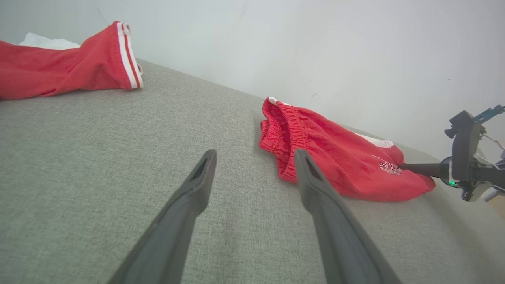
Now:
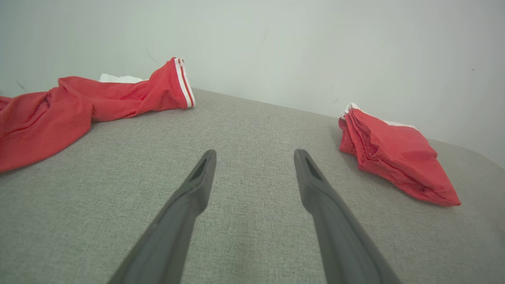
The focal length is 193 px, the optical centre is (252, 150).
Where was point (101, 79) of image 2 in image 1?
[26, 40]
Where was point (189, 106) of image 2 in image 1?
[134, 87]
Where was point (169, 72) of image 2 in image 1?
[108, 40]
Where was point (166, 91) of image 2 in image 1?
[101, 65]
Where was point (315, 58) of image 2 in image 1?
[296, 46]
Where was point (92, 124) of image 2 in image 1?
out of view
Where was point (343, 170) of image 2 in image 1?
hidden
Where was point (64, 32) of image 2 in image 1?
out of view
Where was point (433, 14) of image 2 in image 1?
[422, 16]
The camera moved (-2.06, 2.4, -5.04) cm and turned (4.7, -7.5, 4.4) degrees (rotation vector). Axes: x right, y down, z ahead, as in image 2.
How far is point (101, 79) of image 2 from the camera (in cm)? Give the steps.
In image 1: (26, 40)
Lens distortion: too large to triangulate
Depth by eye ≈ 40.1 cm
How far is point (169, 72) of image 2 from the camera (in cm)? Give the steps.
In image 1: (108, 40)
Lens distortion: too large to triangulate
Depth by eye ≈ 31.3 cm
